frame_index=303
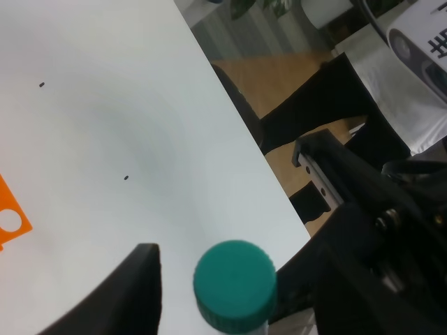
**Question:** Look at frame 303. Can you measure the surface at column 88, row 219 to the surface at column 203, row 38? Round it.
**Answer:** 2.1 meters

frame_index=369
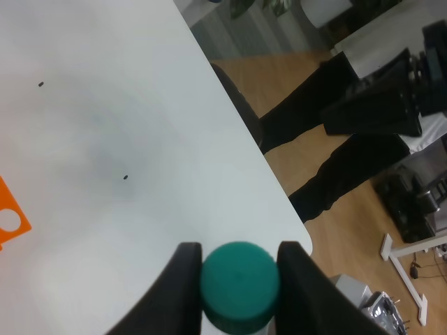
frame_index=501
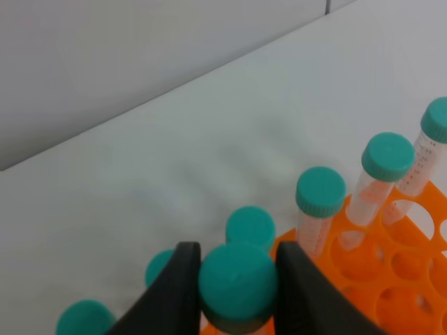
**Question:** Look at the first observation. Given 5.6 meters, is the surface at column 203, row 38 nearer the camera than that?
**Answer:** Yes

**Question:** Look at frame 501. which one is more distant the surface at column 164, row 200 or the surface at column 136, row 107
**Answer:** The surface at column 136, row 107

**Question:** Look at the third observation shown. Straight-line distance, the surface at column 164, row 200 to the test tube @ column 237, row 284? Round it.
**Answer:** 0.2 meters

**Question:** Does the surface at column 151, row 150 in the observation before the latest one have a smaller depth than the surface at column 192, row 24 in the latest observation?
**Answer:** No

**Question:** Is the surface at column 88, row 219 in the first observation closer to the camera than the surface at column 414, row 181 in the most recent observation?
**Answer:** No

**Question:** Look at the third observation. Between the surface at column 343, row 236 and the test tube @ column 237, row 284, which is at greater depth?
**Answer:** The surface at column 343, row 236

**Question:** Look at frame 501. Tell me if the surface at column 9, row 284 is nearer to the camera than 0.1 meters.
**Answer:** No

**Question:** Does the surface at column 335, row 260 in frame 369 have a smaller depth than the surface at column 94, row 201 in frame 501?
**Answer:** No

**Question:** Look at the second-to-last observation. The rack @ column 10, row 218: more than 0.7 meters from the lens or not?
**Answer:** No

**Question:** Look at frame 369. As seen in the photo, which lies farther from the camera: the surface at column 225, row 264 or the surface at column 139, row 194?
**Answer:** The surface at column 139, row 194

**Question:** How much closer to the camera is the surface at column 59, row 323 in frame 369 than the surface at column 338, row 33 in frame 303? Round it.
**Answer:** 3.5 meters

